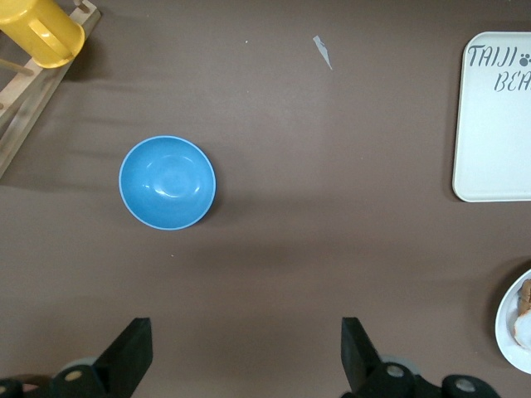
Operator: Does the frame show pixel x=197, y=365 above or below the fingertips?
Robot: Below.
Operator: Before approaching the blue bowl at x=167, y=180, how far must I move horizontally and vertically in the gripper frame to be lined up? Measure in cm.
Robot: Left by 14.5 centimetres, up by 6.7 centimetres.
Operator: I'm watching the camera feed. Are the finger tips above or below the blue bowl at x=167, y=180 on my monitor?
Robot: Below.
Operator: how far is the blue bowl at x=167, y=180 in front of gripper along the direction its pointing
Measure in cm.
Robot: 33.6 centimetres.
